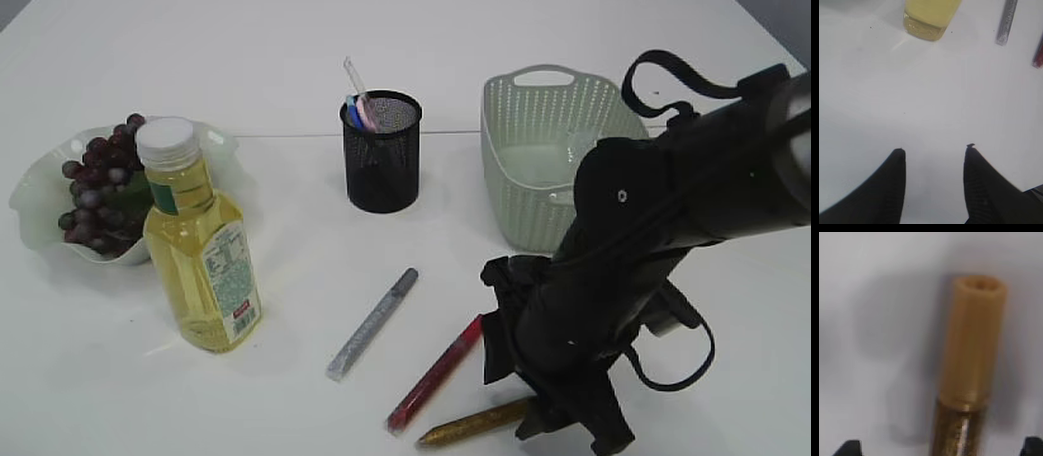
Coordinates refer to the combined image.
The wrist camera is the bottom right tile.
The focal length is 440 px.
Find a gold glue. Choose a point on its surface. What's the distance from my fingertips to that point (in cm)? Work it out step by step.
Where the fingertips would meet: pixel (938, 452), depth ≈ 12.1 cm
Gold glue: pixel (963, 431), depth ≈ 11.7 cm
Ahead = object depth − fingertip depth = 11.7 − 12.1 = -0.4 cm
Right of the fingertips ≈ 0.7 cm
Down from the fingertips ≈ -0.6 cm
Total distance = √(ahead² + right² + down²) = √((-0.4)² + 0.7² + (-0.6)²) = 1.0 cm
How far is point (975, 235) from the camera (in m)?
0.105
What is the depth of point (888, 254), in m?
0.111
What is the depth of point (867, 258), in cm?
11.3
